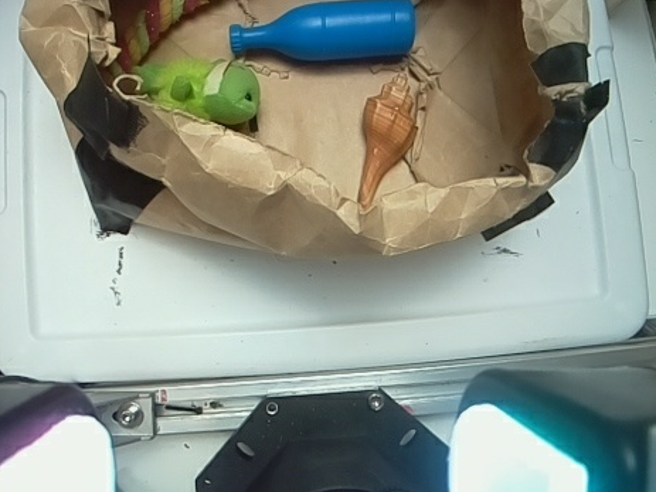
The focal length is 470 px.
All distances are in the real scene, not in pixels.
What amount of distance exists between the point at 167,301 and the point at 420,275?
16.2cm

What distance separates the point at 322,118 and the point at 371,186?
5.5 centimetres

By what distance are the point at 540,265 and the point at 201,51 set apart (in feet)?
0.876

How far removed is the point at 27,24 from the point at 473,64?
259 mm

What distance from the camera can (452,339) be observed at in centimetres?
30.5

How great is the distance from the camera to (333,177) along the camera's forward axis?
303 millimetres

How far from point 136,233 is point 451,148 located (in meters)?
0.207

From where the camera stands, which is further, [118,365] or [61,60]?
[118,365]

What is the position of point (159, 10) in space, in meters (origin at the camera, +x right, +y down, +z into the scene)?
(-0.111, -0.158, 0.297)

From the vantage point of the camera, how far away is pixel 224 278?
292 mm

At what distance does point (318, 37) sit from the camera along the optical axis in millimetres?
288

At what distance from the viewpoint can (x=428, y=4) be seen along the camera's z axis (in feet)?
1.023

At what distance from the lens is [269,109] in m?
0.306

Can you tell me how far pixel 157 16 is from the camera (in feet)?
0.974

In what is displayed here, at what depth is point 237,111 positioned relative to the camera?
273 mm

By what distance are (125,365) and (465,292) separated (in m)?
0.222

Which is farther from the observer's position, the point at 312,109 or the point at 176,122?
the point at 312,109

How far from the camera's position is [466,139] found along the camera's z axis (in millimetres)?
303

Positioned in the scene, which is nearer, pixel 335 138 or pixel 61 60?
pixel 61 60

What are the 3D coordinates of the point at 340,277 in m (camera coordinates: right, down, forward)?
(0.008, 0.020, 0.301)

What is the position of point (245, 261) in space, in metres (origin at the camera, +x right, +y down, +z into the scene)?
(-0.052, 0.010, 0.295)
